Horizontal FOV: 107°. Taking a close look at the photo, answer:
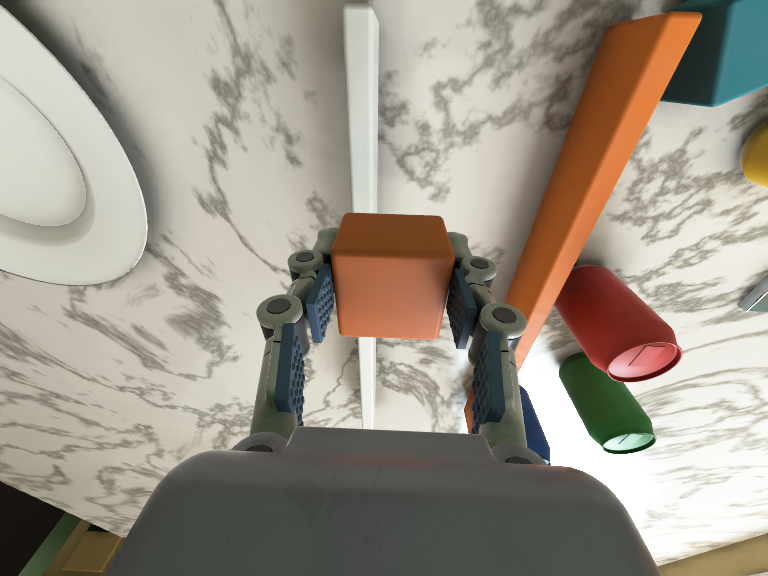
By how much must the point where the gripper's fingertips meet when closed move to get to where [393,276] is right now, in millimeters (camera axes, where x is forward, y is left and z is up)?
(-24, 0, -6)

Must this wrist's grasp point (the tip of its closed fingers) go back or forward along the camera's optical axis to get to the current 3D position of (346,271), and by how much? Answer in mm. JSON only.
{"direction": "back", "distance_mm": 24}

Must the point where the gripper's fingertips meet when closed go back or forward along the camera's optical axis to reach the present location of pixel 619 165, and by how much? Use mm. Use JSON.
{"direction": "forward", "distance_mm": 39}

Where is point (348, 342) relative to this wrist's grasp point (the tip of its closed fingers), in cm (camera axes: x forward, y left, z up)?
(23.2, 5.0, -8.3)

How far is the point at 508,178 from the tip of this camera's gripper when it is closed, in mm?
162

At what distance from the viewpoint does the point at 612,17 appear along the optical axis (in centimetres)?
17.6

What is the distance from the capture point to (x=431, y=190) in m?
0.246

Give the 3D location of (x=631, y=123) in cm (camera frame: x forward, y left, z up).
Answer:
(16.4, -14.4, 9.6)

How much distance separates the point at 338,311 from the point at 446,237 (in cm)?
5.8

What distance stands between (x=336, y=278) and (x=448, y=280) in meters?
0.047

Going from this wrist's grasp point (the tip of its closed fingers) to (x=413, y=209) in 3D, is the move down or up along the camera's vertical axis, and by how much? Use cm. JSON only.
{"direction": "up", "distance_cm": 6.1}

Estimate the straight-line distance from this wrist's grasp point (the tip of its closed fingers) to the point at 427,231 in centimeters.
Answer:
2.6

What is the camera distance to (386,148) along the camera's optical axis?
227 mm

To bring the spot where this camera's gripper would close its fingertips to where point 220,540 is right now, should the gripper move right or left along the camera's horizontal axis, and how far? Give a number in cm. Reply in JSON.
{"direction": "left", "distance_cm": 2.6}

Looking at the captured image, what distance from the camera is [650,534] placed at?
842 mm

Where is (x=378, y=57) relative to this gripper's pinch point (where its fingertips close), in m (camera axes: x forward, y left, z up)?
(0.050, 0.007, 0.144)

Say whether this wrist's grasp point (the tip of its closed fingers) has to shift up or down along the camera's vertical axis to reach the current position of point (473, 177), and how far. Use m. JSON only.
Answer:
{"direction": "up", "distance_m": 0.082}

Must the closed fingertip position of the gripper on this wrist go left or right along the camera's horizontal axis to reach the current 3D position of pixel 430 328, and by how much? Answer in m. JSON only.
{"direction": "right", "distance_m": 0.018}

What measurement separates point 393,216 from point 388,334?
5.7 cm

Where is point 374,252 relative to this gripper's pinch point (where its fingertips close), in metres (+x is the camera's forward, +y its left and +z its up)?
(-0.029, 0.007, 0.003)
